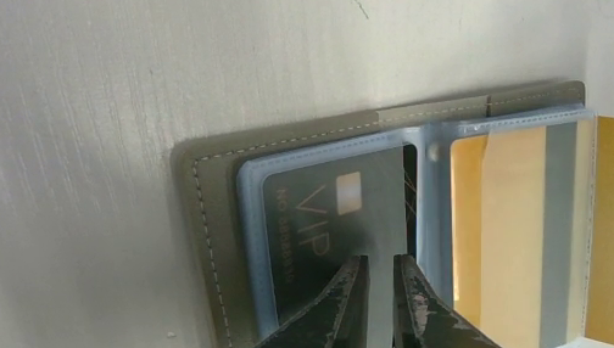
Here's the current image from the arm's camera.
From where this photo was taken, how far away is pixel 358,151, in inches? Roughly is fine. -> The camera is 6in from pixel 358,151.
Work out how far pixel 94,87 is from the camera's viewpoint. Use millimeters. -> 113mm, roughly.
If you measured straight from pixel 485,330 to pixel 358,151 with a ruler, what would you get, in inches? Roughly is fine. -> roughly 3in
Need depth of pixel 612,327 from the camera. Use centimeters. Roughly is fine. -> The camera is 18cm from pixel 612,327.
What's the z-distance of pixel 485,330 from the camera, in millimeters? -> I'd say 170mm.
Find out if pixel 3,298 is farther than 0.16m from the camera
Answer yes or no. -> No
